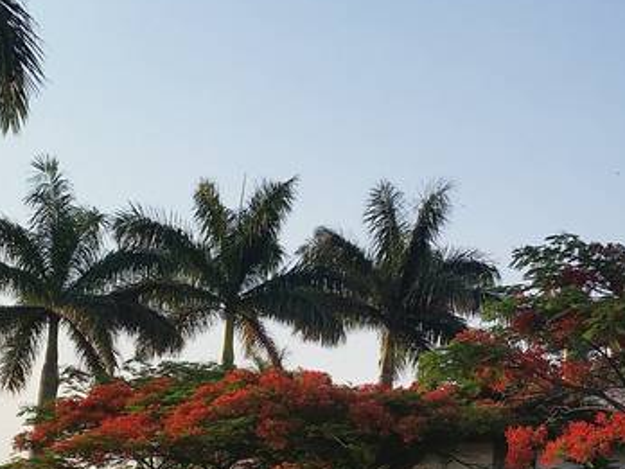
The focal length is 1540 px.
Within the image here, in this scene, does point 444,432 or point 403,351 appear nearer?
point 444,432

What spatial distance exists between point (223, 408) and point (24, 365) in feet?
62.9

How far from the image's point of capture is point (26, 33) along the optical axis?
18151 mm

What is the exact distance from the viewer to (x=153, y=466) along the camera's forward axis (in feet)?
74.2

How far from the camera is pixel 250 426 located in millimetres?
20674

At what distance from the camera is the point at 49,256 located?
1500 inches

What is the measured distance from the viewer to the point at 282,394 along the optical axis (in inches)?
802

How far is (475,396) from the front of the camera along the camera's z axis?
63.8 ft

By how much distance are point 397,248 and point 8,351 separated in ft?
35.2

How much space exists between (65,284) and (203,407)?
18193 mm

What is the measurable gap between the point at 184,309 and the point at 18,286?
4.08m

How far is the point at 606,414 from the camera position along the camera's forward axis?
58.2 feet

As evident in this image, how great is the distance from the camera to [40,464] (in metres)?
23.3

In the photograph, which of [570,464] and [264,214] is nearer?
[570,464]

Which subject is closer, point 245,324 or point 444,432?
point 444,432

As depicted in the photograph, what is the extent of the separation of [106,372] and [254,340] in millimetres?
3861

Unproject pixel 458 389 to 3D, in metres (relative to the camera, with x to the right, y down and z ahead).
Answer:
(1.83, 1.93, 19.08)

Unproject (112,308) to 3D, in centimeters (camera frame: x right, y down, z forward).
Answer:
(-485, 180, 3748)

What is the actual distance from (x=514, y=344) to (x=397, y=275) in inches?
925

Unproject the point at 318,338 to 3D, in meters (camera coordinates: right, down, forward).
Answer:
(0.17, 2.70, 39.79)

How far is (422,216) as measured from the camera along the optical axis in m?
42.0
